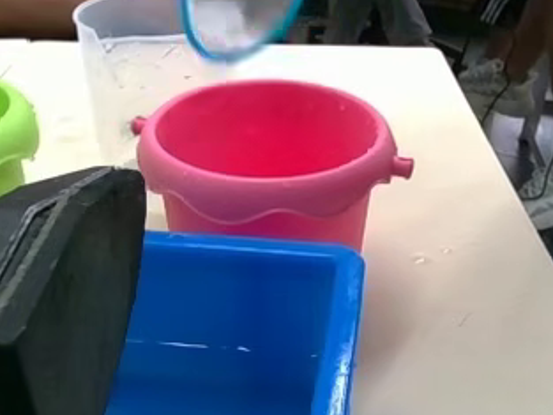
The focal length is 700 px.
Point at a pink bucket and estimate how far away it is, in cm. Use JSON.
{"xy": [251, 158], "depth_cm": 35.7}
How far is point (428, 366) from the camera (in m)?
0.314
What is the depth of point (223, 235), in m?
0.285
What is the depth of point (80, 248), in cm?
7.1
